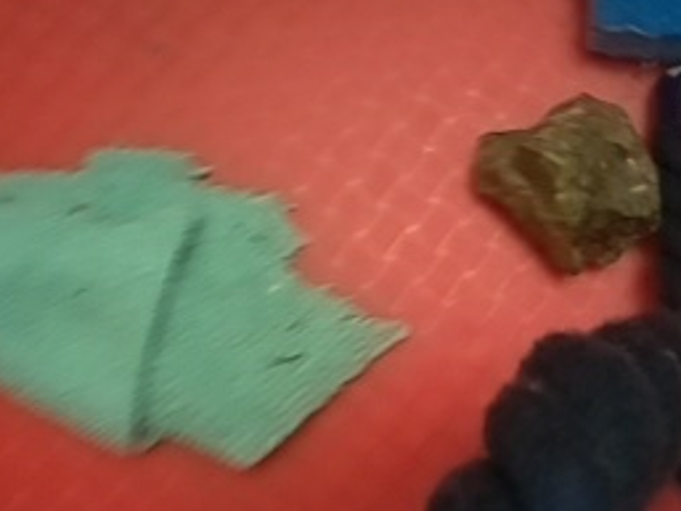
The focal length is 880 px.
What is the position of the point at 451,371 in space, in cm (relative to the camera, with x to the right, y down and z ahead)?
(2.5, 2.7, 20.0)

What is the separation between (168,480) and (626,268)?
0.117 metres

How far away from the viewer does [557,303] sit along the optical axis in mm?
200

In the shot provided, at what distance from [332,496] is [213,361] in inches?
1.63

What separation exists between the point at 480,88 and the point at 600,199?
4.1cm

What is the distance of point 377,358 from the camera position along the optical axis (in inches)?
7.88

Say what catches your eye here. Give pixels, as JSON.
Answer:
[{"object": "rope", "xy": [547, 488]}]

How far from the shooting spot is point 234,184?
203 millimetres

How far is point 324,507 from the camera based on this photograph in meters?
0.199

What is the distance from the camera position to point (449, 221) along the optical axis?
0.662 feet

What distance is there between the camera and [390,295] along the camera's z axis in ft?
0.660

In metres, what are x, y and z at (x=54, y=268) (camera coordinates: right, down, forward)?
(-0.062, 0.003, 0.194)

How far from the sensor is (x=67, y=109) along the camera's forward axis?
20.5 cm

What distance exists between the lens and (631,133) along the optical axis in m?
0.183

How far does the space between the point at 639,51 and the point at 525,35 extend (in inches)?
1.04
